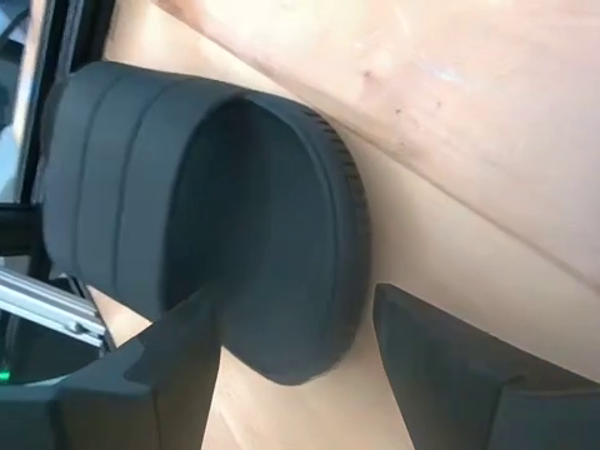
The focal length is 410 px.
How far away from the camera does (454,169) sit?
0.117 meters

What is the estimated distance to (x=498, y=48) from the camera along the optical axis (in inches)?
4.32

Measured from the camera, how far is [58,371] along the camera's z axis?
0.365m

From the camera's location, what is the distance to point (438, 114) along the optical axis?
0.393 ft

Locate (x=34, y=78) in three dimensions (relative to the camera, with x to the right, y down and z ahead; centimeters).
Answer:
(-21.0, -11.6, 30.2)

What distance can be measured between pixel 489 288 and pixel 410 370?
38mm

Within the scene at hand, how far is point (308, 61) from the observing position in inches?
5.92

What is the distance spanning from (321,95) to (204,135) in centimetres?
4.7

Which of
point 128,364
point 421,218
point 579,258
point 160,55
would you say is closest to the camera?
point 128,364

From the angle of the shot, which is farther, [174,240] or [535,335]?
[174,240]

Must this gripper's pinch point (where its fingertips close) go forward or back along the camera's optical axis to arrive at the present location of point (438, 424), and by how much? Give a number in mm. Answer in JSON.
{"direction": "back", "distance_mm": 32}

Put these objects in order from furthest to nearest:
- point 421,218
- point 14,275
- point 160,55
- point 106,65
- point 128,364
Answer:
point 14,275
point 160,55
point 106,65
point 421,218
point 128,364

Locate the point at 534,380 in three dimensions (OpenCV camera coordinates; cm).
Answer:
(3.4, 2.3, 6.2)

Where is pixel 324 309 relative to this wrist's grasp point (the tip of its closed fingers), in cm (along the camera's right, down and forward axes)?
(0.6, 0.6, 1.3)

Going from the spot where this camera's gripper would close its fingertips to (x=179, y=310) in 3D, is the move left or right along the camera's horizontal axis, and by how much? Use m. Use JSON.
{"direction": "left", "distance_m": 0.027}

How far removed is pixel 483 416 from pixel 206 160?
0.101 m

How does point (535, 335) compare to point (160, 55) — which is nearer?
point (535, 335)

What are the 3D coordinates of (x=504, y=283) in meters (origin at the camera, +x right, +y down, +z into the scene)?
(0.052, 0.015, 0.109)

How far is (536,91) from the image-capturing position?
104 millimetres

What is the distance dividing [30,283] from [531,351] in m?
0.299

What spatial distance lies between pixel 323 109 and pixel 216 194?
4.9 cm

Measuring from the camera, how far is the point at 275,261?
13.4cm

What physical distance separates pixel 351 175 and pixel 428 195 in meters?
0.023

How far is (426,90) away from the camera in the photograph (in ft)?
0.400

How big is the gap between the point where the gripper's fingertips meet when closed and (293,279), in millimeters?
21

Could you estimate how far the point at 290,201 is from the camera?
0.424ft
